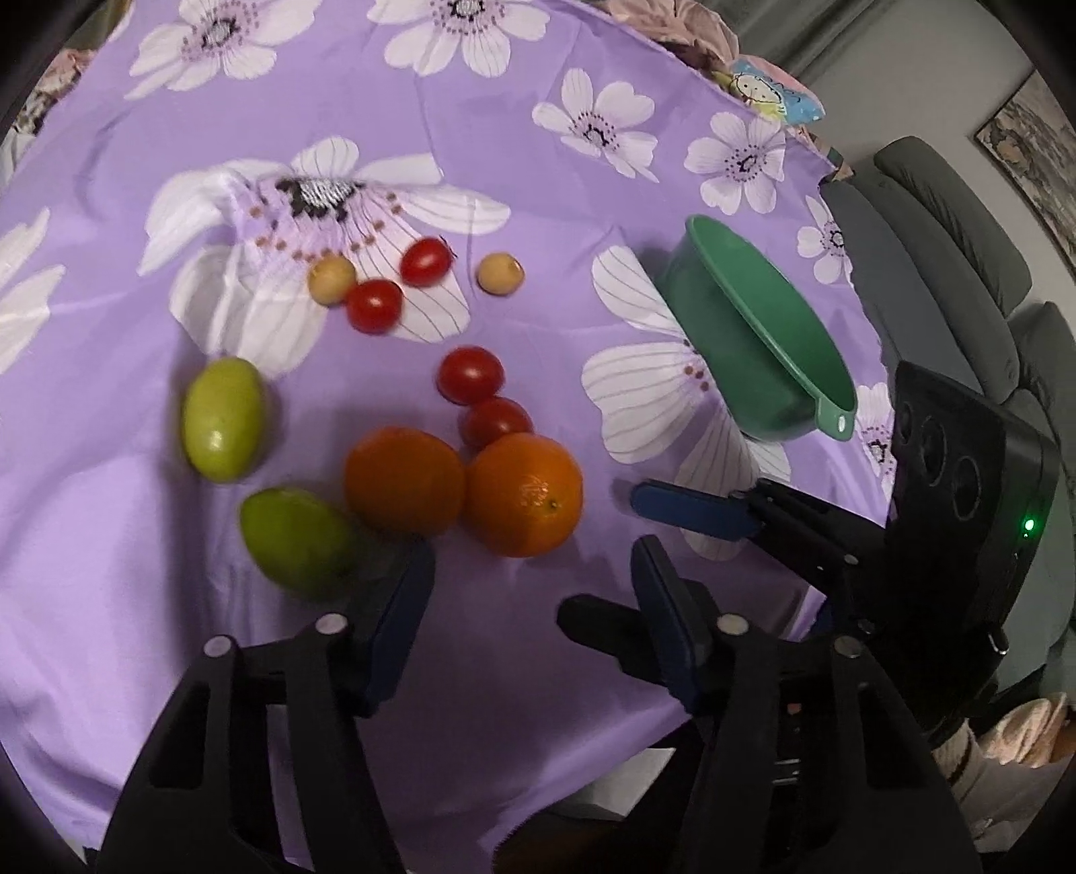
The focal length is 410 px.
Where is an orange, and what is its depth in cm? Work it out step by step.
Position in the image: (524, 483)
Edge pixels: (523, 433), (523, 557)
Apparent span = 557 − 433 = 124 px
Actual span ≈ 4.4 cm
Distance = focal length × actual span / apparent span = 410 × 4.4 / 124 = 14.5 cm
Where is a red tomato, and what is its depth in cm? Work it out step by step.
Position in the image: (469, 374)
Edge pixels: (447, 399), (492, 354)
Apparent span = √((492 − 447)² + (399 − 354)²) = 64 px
Actual span ≈ 2.8 cm
Distance = focal length × actual span / apparent span = 410 × 2.8 / 64 = 17.9 cm
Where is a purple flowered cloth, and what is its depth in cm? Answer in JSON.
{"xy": [300, 140], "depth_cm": 22.4}
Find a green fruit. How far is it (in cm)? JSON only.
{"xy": [226, 399], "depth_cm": 10.9}
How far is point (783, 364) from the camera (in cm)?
21.1
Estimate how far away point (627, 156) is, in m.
0.556
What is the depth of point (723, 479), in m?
0.220
